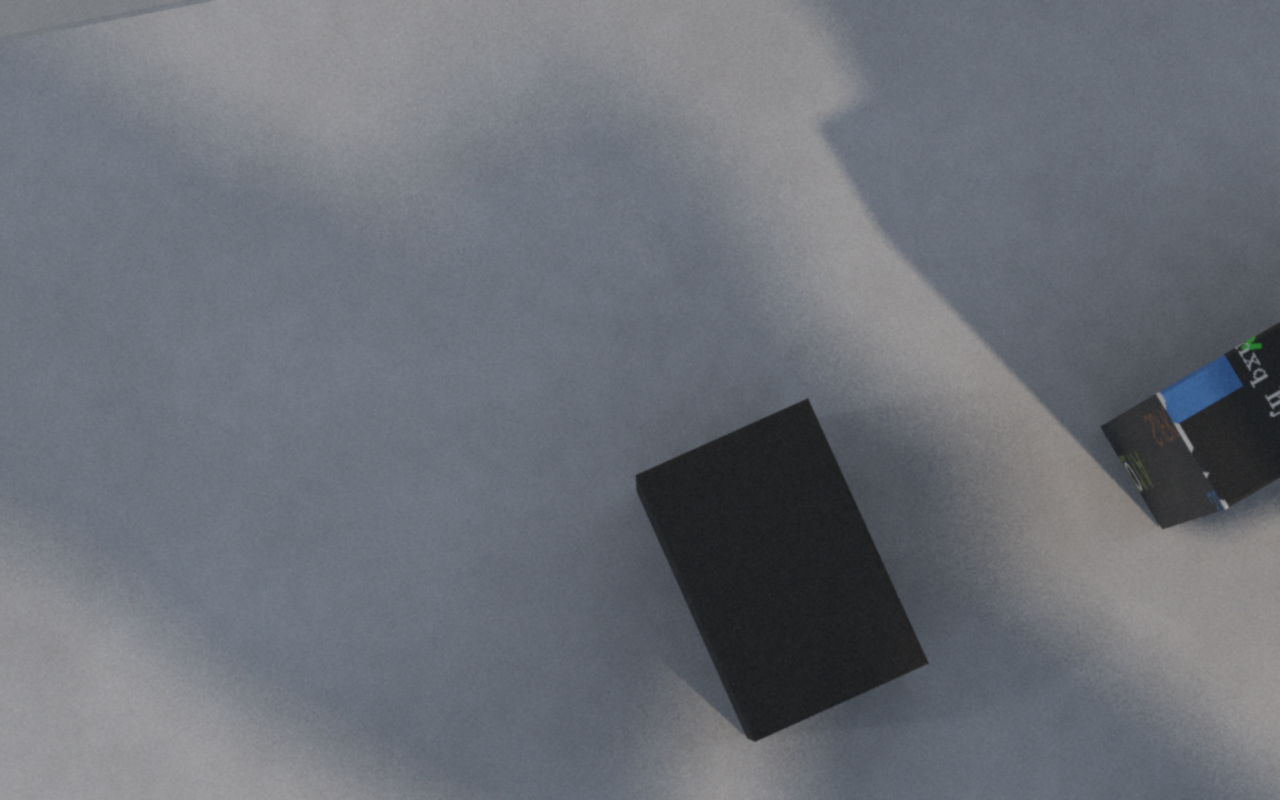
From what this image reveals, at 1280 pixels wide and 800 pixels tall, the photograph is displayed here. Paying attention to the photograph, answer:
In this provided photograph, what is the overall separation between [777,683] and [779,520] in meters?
0.035

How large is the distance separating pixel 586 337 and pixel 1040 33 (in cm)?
13.0

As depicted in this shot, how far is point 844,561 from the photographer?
24.04 inches

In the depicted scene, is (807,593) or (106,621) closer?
(807,593)

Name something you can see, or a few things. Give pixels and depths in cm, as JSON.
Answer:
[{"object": "box", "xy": [779, 571], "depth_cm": 61.0}]

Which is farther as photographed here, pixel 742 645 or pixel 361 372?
pixel 361 372

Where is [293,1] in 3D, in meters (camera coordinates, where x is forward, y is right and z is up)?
(0.676, -0.082, 0.095)

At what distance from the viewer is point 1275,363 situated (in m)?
0.591

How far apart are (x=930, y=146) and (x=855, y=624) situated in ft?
0.416

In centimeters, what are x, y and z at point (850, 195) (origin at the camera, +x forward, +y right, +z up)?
(67.1, 5.0, 4.8)

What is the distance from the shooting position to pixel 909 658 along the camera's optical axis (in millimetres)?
608

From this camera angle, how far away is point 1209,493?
595 millimetres

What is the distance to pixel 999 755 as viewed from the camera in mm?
657

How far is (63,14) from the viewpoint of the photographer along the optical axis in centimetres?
134.4

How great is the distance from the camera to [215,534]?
66.3cm

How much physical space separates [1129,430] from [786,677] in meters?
0.098

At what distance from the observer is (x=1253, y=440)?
1.934 ft

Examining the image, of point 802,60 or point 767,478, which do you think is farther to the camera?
point 802,60
